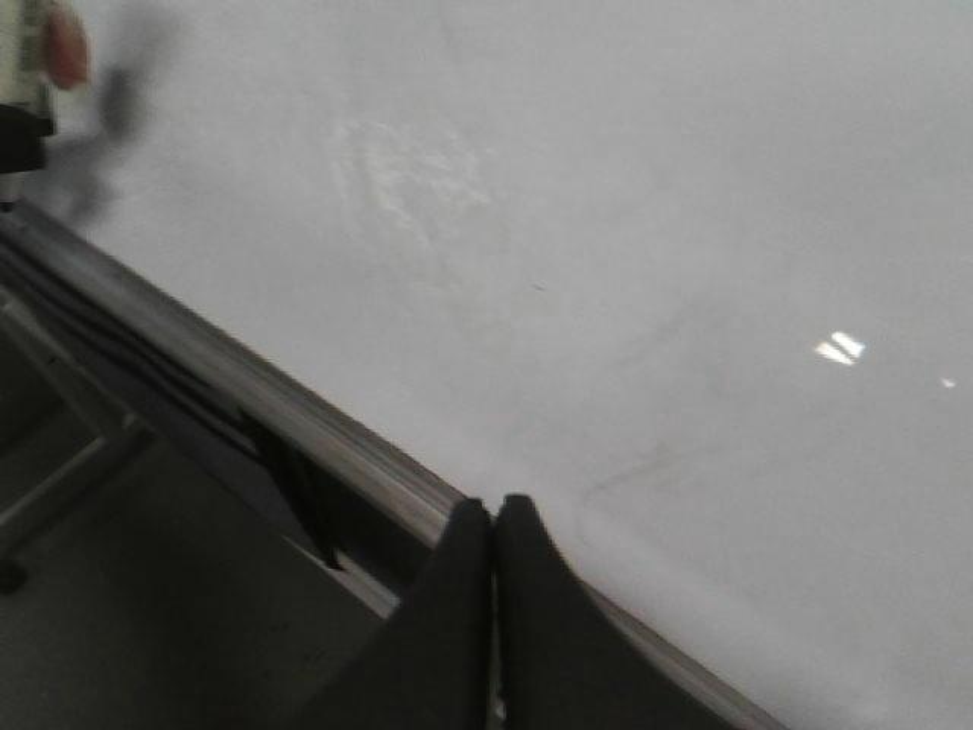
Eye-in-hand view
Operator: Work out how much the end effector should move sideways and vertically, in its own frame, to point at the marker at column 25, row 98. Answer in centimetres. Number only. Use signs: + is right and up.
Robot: (-16.2, 6.1)
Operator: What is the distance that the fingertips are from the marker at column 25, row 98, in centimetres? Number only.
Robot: 25.1
